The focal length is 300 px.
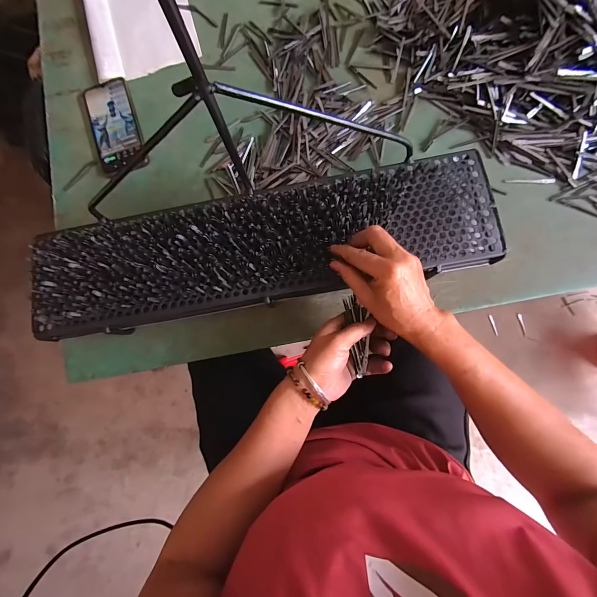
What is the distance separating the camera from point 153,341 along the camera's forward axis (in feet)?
1.48

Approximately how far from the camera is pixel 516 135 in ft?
1.43

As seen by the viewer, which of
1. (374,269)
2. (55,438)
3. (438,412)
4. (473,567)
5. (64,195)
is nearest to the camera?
(473,567)

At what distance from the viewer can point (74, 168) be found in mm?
499

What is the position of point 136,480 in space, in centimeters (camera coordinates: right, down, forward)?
(-56.2, 63.2, 104.4)

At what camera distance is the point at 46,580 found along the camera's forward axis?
106.0 cm

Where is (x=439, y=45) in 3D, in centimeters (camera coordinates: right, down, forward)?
(21.5, -38.3, 45.7)

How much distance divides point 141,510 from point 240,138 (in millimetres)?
1193

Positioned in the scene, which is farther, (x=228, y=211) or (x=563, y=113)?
(x=563, y=113)

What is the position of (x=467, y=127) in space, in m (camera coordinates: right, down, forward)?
(0.256, -0.259, 0.456)

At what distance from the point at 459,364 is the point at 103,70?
69.1 centimetres

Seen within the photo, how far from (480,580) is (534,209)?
449 mm

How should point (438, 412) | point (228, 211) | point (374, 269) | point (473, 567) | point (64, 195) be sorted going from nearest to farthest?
point (473, 567) → point (374, 269) → point (228, 211) → point (438, 412) → point (64, 195)

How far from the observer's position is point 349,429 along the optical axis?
38.4 cm

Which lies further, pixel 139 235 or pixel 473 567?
pixel 139 235

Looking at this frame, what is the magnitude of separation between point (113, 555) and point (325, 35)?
1579 millimetres

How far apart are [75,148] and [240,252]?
387 mm

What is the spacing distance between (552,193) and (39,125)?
811 mm

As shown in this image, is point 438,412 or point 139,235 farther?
point 438,412

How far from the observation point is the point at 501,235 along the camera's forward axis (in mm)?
365

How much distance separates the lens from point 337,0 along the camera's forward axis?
50.2cm

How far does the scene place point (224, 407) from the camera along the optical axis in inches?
19.94

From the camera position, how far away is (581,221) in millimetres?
423
